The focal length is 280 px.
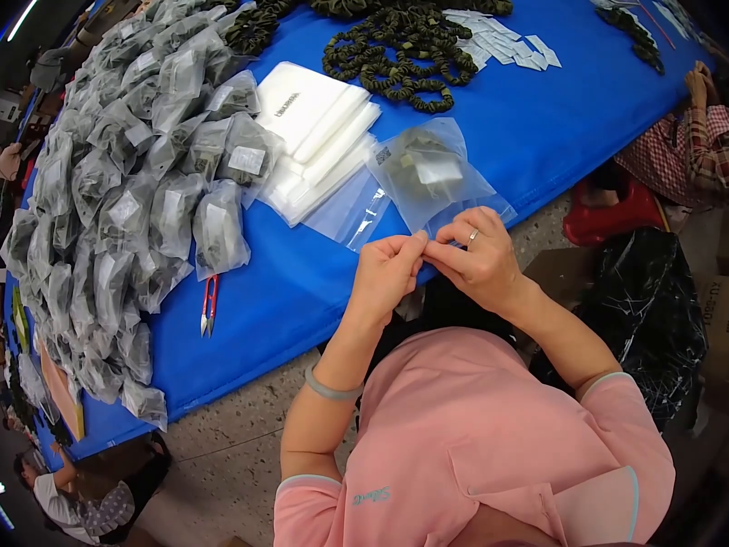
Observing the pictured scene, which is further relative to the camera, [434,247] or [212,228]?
[212,228]

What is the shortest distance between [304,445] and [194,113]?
51.5 cm

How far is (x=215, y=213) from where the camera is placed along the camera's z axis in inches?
12.59

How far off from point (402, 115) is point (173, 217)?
0.343m

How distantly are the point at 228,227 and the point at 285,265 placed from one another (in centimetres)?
9.1

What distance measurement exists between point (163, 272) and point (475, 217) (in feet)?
1.370

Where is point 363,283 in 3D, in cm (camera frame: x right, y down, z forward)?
(-0.1, 0.9, 27.5)

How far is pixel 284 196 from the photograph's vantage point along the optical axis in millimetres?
353

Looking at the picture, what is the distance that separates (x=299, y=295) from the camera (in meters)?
0.353

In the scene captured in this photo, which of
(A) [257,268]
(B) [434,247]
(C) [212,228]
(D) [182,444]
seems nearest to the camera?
(B) [434,247]

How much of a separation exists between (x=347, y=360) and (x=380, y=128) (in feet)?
0.955

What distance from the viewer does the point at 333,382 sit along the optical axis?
0.280 m

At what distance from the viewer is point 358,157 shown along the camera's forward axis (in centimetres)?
33.9

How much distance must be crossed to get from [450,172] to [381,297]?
0.508 ft

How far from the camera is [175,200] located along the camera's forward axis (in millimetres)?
310

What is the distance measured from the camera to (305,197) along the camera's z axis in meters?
0.344

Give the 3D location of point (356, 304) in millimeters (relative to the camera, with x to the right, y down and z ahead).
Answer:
(-8, 30, 275)

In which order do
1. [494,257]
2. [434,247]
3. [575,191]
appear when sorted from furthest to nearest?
[575,191], [434,247], [494,257]

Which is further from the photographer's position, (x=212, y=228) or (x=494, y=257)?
(x=212, y=228)

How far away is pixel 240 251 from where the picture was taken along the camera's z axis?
0.332 m

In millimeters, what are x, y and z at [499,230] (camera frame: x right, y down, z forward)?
(137, -44, 258)

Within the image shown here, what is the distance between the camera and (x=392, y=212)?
13.66 inches

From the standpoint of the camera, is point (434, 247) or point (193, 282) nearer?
point (434, 247)
